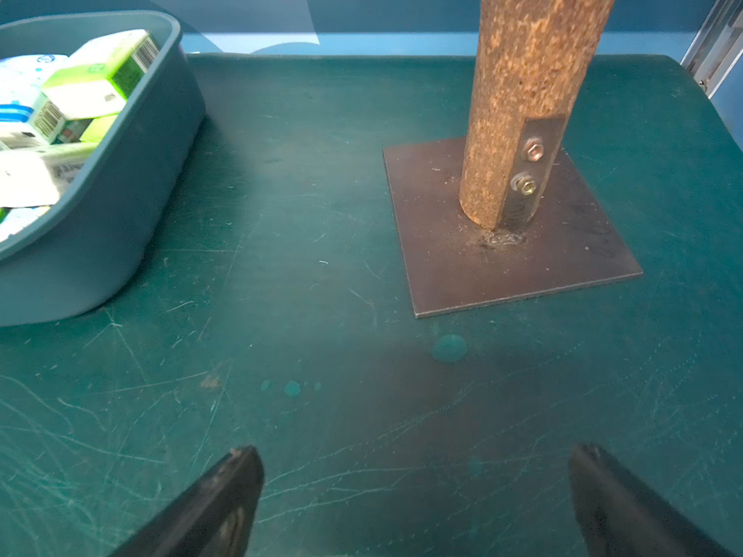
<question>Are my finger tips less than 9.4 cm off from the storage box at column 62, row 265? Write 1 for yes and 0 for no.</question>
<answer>0</answer>
